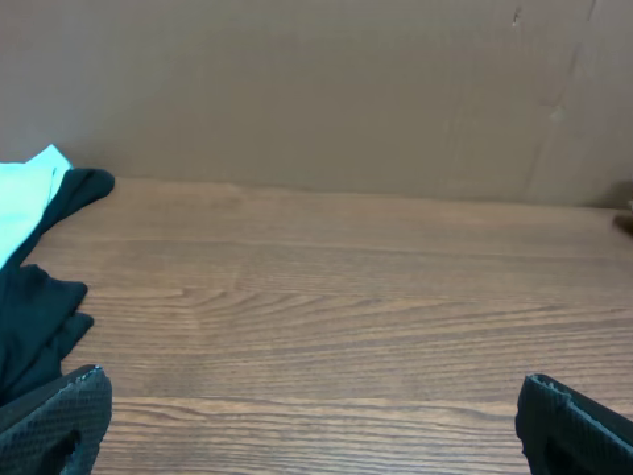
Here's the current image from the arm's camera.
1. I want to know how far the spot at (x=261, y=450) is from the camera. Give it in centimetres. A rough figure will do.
26
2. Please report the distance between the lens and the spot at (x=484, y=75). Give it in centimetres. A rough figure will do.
56
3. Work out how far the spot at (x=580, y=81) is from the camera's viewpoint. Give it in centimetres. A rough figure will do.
57
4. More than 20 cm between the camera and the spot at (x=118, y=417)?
yes
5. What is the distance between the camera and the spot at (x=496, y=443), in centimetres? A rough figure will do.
28
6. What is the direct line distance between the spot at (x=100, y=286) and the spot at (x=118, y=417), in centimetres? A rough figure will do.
15
